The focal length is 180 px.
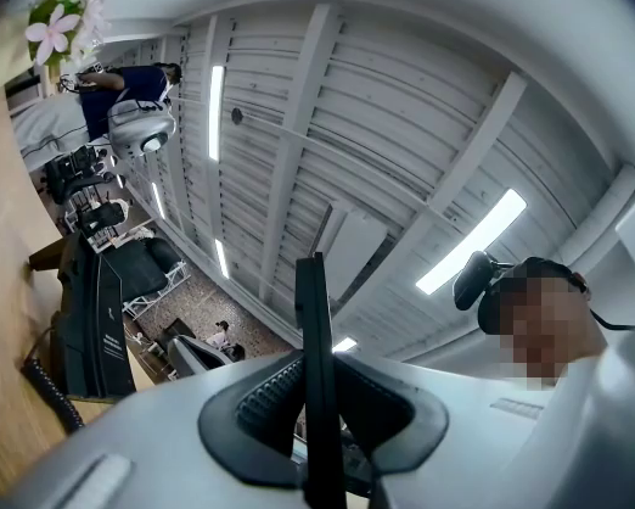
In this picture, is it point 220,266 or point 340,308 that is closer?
point 340,308

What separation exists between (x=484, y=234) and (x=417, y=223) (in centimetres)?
65.5

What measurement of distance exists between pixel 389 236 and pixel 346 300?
4.226ft

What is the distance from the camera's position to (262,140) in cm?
225.6

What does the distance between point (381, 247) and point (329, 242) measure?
2.210 ft

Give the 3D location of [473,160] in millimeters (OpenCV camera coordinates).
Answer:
(1285, -793, 1157)

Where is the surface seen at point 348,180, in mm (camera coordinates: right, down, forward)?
(362, -864, 2059)

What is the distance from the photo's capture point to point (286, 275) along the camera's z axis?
3553 millimetres

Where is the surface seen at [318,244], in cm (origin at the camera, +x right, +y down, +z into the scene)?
(0.8, -13.6, 237.2)

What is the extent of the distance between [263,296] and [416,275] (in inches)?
123.29

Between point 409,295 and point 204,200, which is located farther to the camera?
point 204,200

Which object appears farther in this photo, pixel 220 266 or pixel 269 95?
pixel 220 266

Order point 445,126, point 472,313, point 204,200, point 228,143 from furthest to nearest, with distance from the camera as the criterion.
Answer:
point 204,200
point 228,143
point 472,313
point 445,126

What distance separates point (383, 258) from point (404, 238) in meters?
0.406

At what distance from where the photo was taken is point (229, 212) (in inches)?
133.45

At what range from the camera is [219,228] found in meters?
3.701

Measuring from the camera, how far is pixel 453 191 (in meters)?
1.379

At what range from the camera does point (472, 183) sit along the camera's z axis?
1.386 meters

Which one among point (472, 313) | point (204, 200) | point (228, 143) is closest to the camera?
point (472, 313)

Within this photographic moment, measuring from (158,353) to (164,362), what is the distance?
0.697 ft

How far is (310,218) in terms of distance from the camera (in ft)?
8.533

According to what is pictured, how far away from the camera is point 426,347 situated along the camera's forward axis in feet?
7.520

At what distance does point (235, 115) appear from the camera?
5.359 ft
